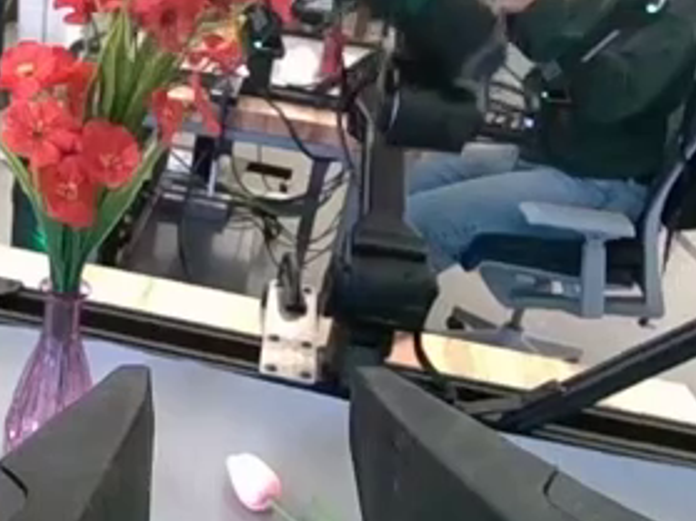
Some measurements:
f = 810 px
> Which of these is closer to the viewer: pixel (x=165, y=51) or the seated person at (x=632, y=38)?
pixel (x=165, y=51)
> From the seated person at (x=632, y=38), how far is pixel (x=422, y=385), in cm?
approx. 133.4 centimeters
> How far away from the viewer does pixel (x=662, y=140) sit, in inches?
approx. 77.2 inches
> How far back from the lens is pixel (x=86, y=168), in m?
approx. 0.410 meters
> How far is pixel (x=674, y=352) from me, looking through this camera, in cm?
approx. 70.3 centimeters
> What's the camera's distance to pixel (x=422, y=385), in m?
approx. 0.748 meters
